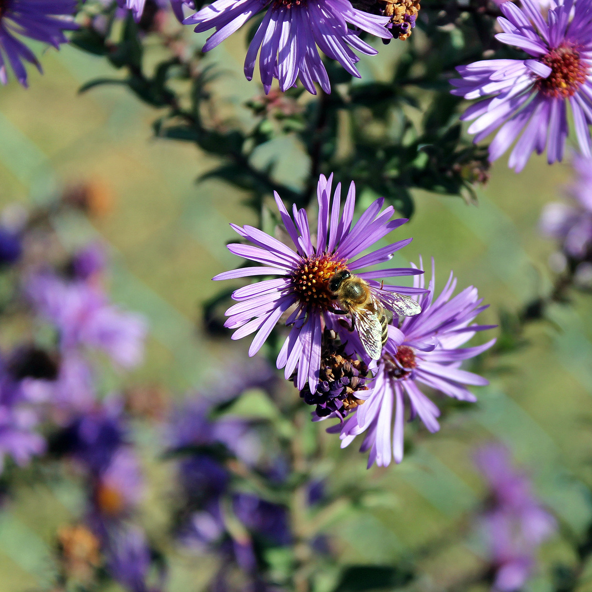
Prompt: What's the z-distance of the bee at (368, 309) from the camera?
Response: approximately 17.1 centimeters

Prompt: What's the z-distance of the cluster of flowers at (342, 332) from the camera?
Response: approximately 17.2 centimeters

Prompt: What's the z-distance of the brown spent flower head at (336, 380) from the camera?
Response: approximately 16.2 centimeters

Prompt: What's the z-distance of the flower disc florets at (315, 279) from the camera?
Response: approximately 17.1 centimeters

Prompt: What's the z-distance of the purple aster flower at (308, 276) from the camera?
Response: approximately 17.2 centimeters

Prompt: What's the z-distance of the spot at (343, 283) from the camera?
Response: approximately 17.1 centimeters

